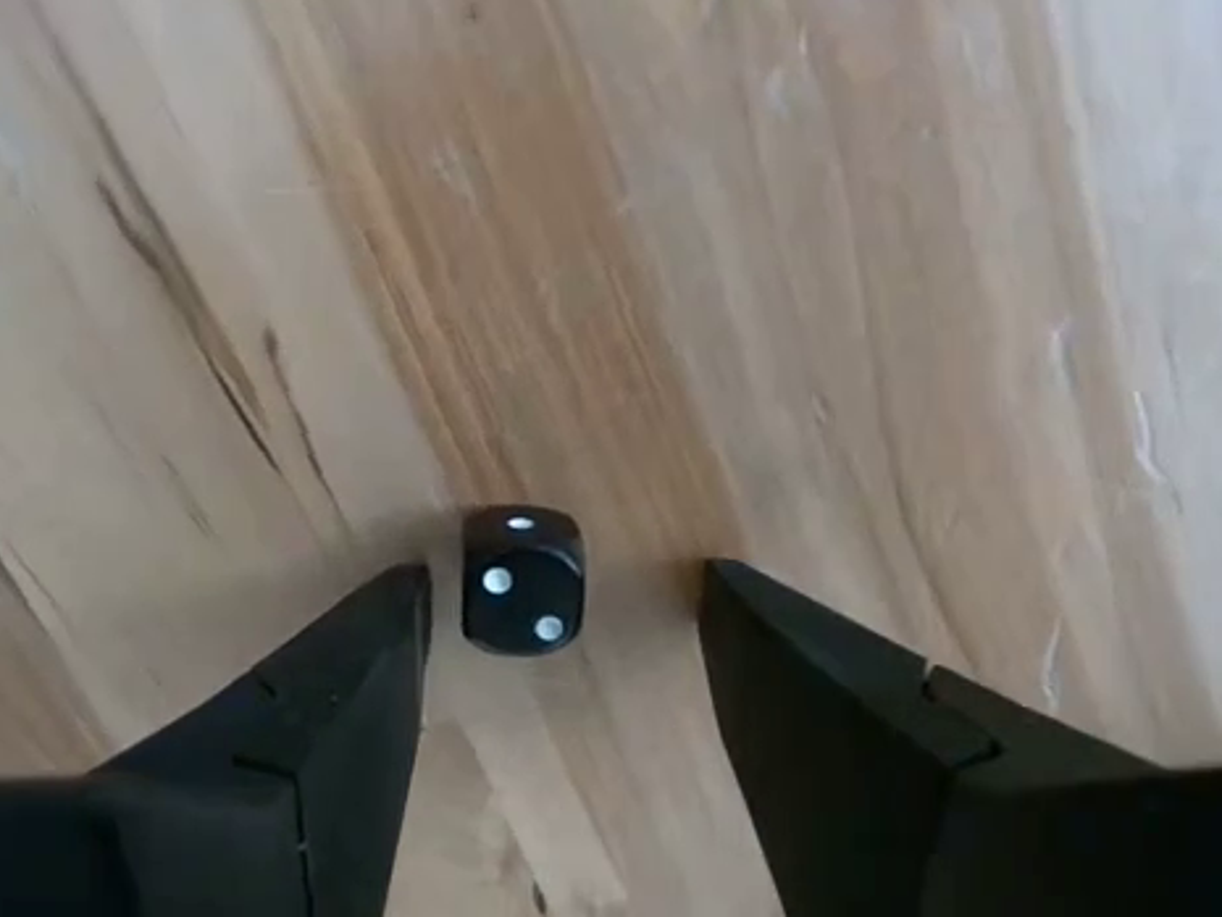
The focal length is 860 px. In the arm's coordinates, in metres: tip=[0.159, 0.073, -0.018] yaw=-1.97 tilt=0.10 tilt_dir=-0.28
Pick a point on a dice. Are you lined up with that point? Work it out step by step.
Dice: at (524, 558)
Going straight down, the gripper lands at: (576, 587)
Offset right in the image ≈ -0.008 m
Offset up in the image ≈ 0.008 m
Image right, in the arm's axes = (cos(yaw), sin(yaw)) = (cos(-1.97), sin(-1.97)) = (-0.389, -0.921)
Image up, in the arm's axes = (-sin(yaw), cos(yaw)) = (0.921, -0.389)
Move = offset right · image right + offset up · image up = -0.008 · (-0.389, -0.921) + 0.008 · (0.921, -0.389) = (0.010, 0.004) m
New position = tip + move = (0.159, 0.073) + (0.010, 0.004) = (0.169, 0.077) m
Length of the move = √(0.010² + 0.004²) = 0.011 m
Lined up (within 0.02 m)? 0.011 < 0.02, so yes
